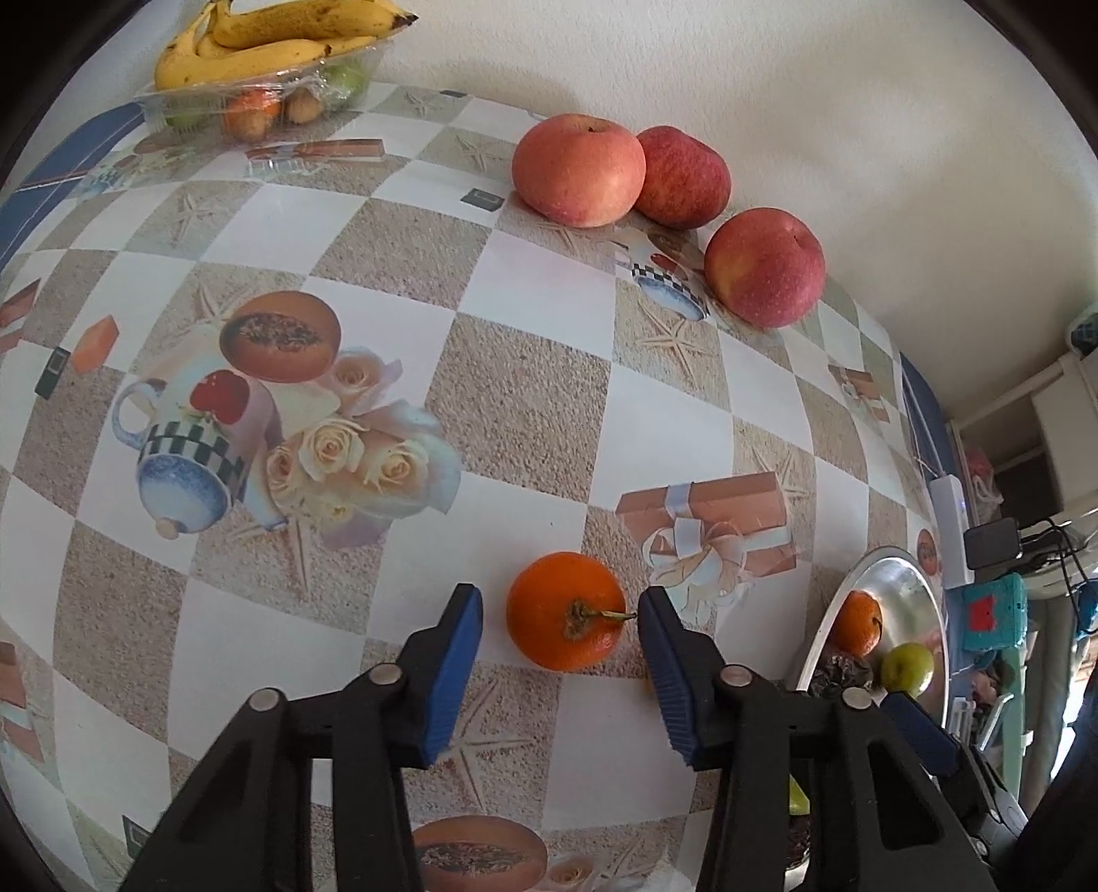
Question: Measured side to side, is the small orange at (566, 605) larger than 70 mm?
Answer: No

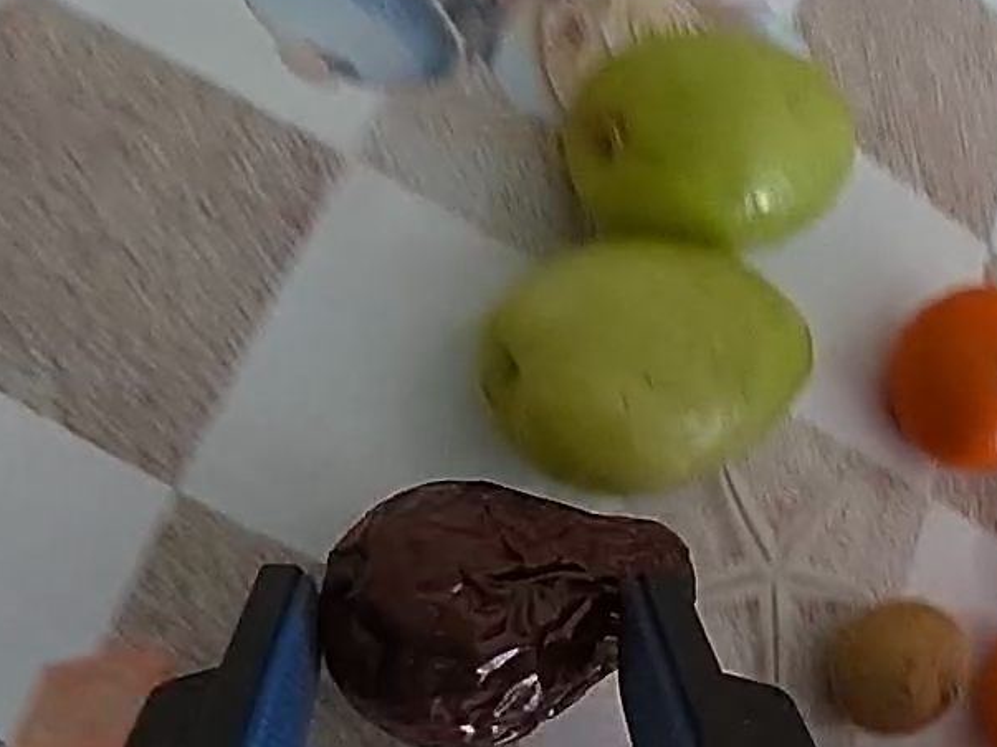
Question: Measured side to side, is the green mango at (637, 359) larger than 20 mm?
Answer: Yes

